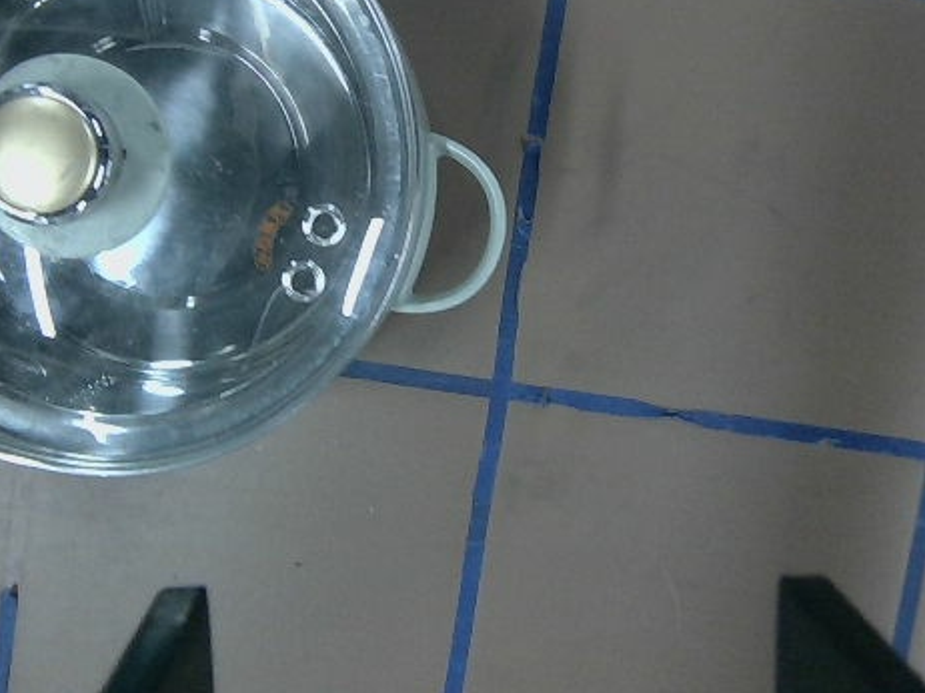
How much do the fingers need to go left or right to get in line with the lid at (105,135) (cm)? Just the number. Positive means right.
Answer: -11.1
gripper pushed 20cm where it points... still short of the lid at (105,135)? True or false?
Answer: false
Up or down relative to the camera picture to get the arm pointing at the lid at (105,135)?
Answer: up
